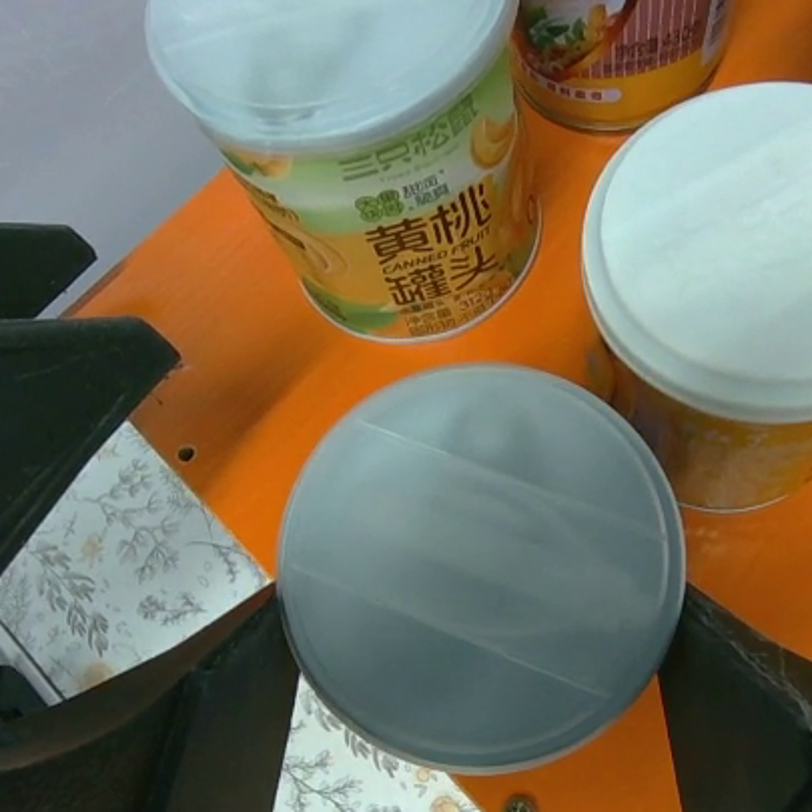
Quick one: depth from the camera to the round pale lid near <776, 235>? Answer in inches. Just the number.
5.2
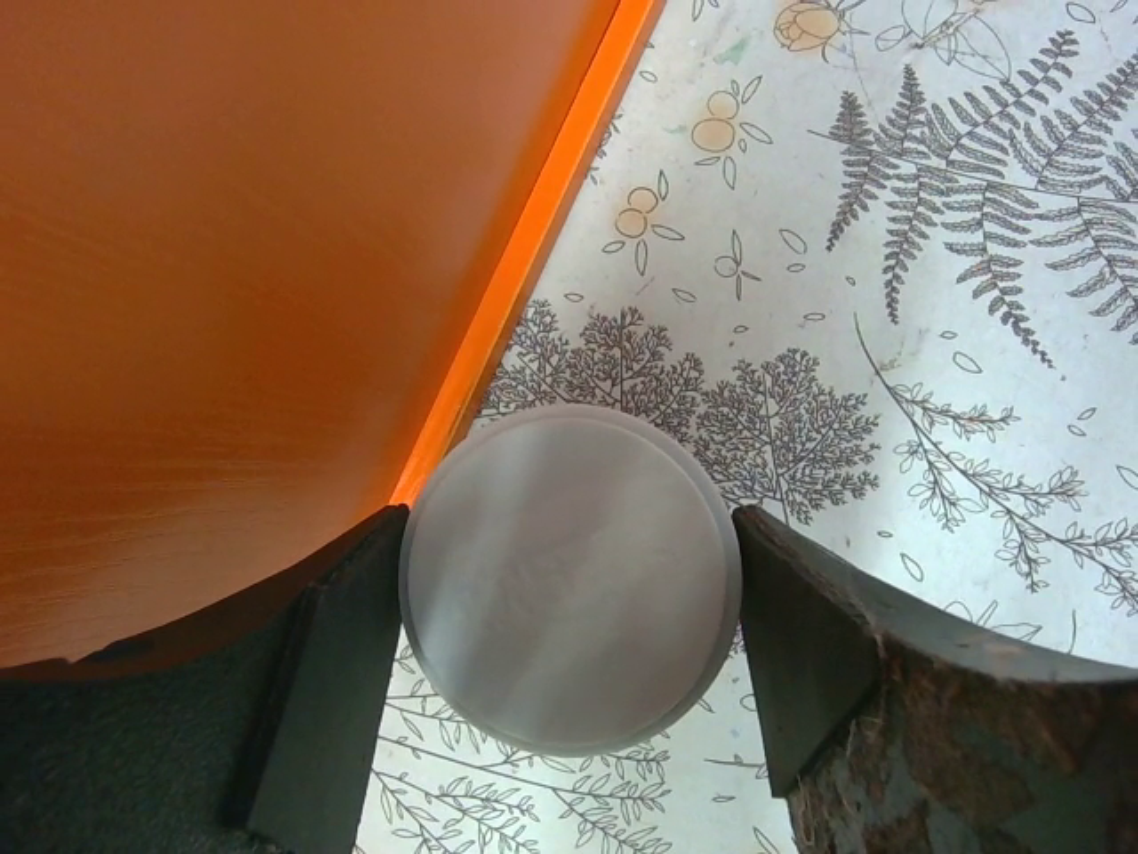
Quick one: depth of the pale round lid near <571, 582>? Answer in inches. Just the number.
5.1
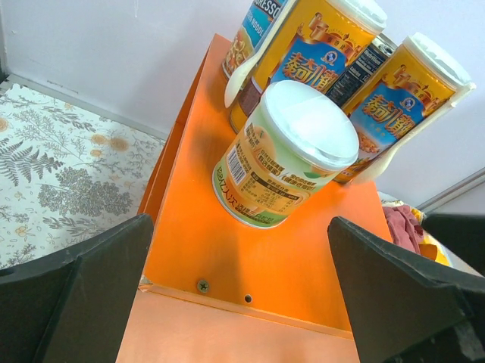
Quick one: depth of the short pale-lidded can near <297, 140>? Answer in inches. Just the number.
6.7
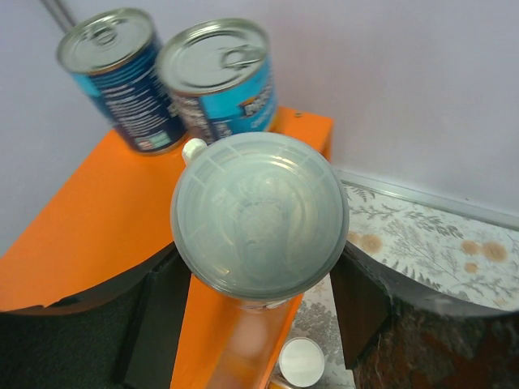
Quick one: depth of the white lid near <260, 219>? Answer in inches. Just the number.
4.3
